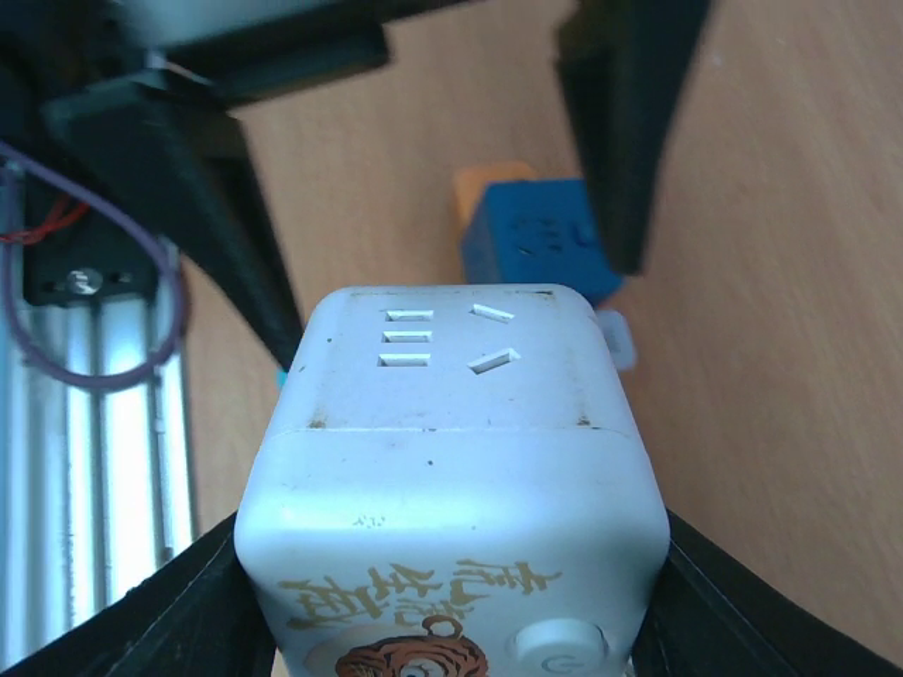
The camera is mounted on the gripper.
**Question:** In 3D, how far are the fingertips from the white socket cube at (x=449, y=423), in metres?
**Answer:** 0.028 metres

